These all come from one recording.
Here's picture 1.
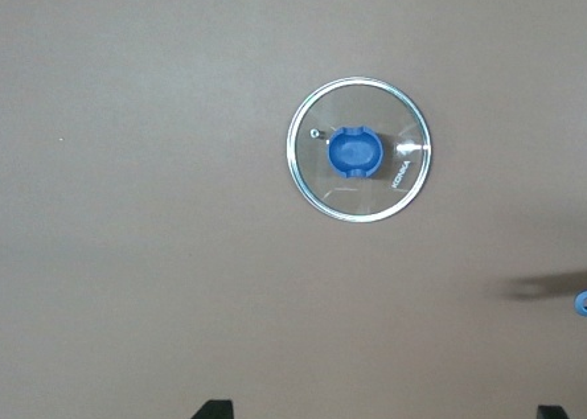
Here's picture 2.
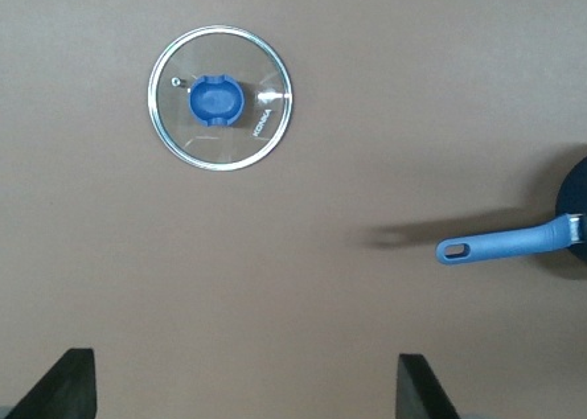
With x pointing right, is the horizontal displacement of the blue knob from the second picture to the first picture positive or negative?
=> positive
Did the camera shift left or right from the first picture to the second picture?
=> right
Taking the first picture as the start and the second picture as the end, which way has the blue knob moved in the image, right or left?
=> left
